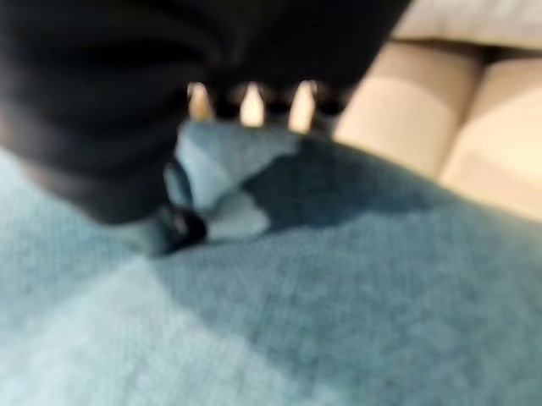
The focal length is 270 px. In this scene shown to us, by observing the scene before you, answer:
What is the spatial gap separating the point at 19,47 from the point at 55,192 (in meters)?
0.032

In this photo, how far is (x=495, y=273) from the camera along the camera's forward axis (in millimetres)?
89

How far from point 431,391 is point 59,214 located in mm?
123

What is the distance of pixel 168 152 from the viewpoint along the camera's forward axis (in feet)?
0.209

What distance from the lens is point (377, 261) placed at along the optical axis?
87 millimetres

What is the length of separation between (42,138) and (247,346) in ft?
0.198

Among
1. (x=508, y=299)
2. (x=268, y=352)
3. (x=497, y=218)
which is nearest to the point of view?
(x=268, y=352)

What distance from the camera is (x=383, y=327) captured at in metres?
0.075

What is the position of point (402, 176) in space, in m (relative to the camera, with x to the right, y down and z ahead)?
(0.057, -0.016, 0.105)

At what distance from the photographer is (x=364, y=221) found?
0.091 metres

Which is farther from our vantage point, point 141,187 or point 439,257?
point 439,257

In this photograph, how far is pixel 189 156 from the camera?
9.4 centimetres

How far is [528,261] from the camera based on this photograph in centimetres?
9.1

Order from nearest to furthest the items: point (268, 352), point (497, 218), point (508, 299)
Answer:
point (268, 352) → point (508, 299) → point (497, 218)

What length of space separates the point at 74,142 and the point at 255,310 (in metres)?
0.055

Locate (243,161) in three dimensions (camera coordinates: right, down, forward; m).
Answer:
(-0.005, -0.019, 0.094)

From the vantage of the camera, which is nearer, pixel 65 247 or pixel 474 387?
pixel 474 387

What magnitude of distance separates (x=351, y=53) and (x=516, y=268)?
90 mm

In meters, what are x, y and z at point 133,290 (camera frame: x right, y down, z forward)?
(-0.036, 0.021, 0.076)

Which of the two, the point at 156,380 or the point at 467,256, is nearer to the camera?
the point at 156,380

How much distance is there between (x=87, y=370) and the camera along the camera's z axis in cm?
7.2

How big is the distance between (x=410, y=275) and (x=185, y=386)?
73 mm

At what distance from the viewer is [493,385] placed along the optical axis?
69 millimetres
